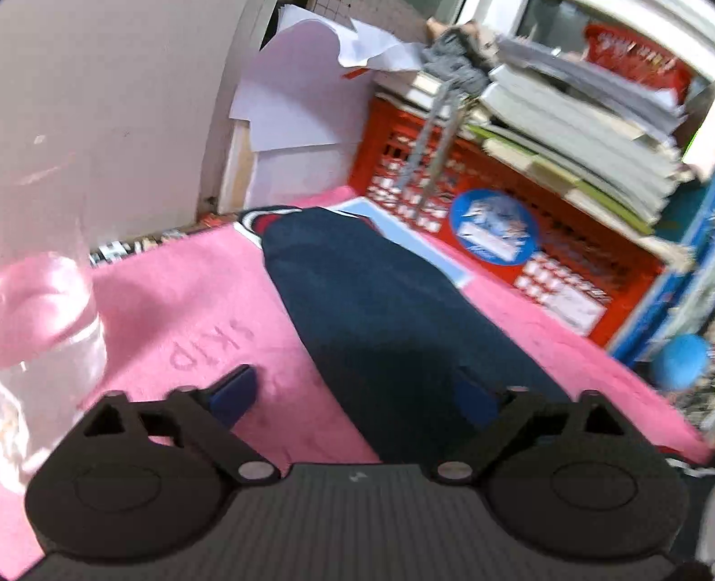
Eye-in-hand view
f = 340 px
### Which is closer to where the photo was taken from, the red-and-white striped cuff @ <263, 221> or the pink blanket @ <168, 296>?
Should be the pink blanket.

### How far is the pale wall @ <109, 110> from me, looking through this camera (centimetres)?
14.3 centimetres, roughly.

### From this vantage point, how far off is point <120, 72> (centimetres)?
13.2 centimetres from the camera.

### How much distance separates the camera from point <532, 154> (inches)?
Roughly 9.6 inches from the viewpoint.

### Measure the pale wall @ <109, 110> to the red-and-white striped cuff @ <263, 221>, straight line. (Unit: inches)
Around 6.1 inches, point to point.

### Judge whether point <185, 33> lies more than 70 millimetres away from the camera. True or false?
true

